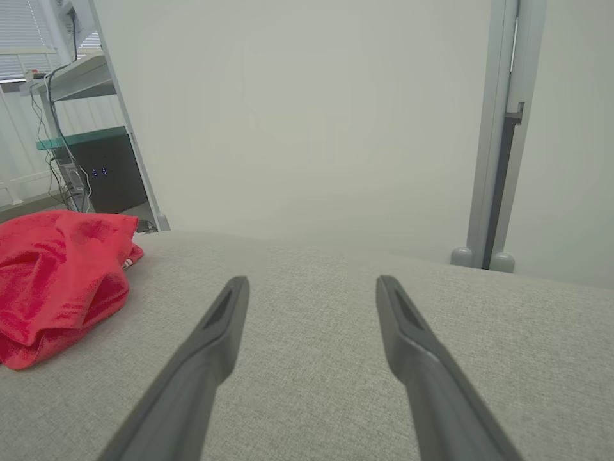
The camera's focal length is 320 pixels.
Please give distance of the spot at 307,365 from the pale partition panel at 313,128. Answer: The distance is about 578 millimetres.
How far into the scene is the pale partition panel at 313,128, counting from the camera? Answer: About 697 millimetres.
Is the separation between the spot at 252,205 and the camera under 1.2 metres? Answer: yes
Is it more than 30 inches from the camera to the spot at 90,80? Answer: yes
